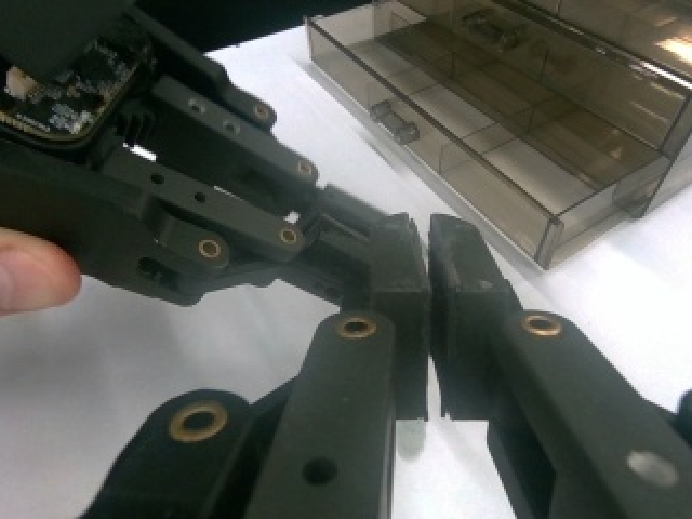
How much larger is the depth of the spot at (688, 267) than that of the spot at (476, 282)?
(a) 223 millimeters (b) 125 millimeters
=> b
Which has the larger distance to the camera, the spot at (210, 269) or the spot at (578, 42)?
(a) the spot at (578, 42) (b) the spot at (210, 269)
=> a
